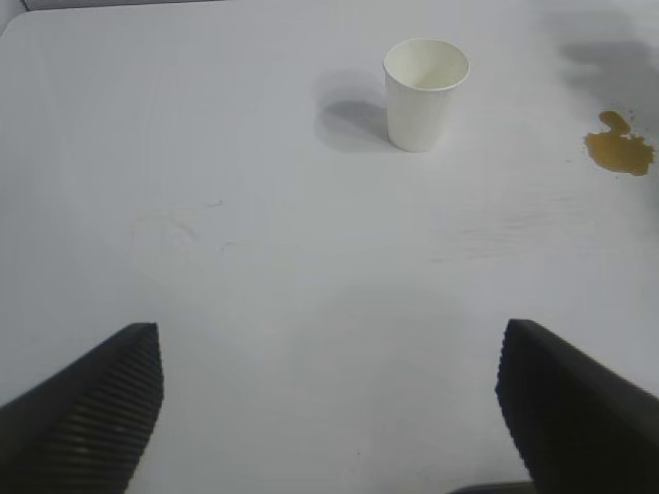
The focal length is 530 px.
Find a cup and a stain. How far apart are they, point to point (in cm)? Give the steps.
Cup: at (424, 69), depth ~ 49.2 cm
Stain: at (621, 151), depth ~ 50.1 cm
Gap in the image plane ~ 19.9 cm
Depth gap = 50.1 - 49.2 = 0.9 cm
Total distance = sqrt(gap in the image plane**2 + depth gap**2) = sqrt(19.9**2 + 0.9**2) = 19.9 cm
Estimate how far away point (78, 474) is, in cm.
8.6
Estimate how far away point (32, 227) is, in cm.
46.0
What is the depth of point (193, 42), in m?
0.61
